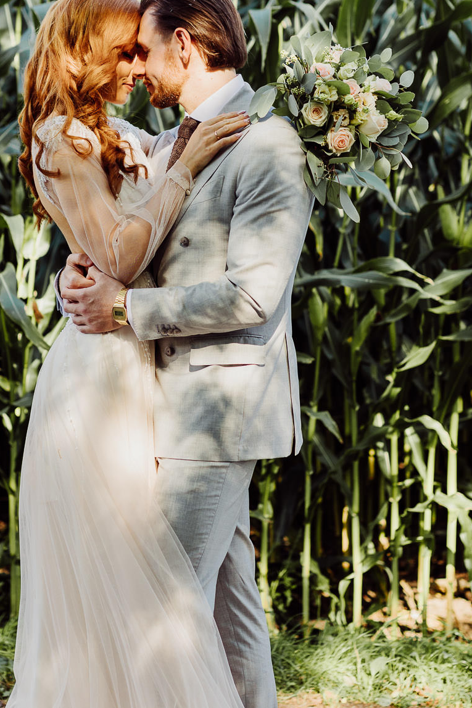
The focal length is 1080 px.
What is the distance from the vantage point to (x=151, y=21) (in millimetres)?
2397

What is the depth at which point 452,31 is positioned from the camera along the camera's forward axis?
12.0ft

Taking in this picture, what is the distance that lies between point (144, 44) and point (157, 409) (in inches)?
32.9

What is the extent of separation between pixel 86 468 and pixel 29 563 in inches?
12.3

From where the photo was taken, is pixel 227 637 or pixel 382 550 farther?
pixel 382 550

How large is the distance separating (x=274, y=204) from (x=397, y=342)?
64.0 inches

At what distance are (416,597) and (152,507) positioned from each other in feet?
6.23

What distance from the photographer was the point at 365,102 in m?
2.32

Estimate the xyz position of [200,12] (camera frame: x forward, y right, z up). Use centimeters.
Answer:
(237, -8, 77)

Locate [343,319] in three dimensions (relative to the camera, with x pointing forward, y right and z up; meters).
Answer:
(3.81, 0.38, 0.12)

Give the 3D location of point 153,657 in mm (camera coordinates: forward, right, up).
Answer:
(2383, -181, -657)

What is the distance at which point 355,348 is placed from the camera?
370 cm

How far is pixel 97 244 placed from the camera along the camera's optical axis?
2.39m

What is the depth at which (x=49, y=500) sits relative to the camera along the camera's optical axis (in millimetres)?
2524

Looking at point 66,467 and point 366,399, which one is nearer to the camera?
point 66,467

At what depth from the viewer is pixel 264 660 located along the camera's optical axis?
261 cm

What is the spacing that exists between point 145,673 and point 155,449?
483 mm

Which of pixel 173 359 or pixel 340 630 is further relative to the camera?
pixel 340 630

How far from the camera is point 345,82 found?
2337mm

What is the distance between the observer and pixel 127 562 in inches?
95.3

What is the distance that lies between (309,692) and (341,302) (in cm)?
130
